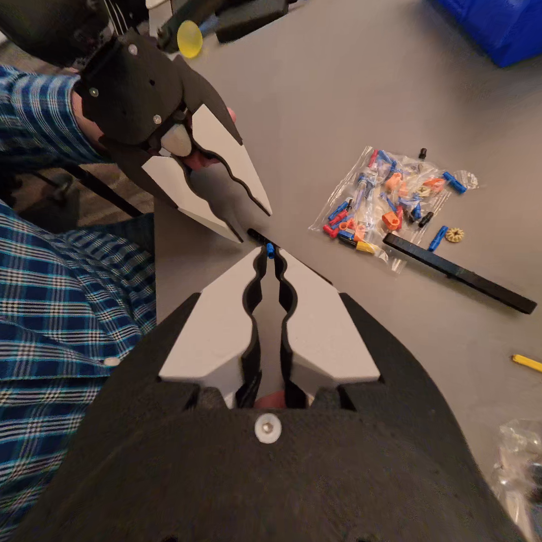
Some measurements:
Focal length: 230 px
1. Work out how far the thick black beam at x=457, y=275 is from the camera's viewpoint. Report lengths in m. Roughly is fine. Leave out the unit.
0.17
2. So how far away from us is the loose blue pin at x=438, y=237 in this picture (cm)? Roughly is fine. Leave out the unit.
19
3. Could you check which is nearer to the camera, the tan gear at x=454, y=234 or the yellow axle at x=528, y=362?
yellow axle
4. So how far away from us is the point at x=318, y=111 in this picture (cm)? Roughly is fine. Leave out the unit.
28
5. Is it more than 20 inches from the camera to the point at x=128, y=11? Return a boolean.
true
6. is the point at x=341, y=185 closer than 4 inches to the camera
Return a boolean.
false
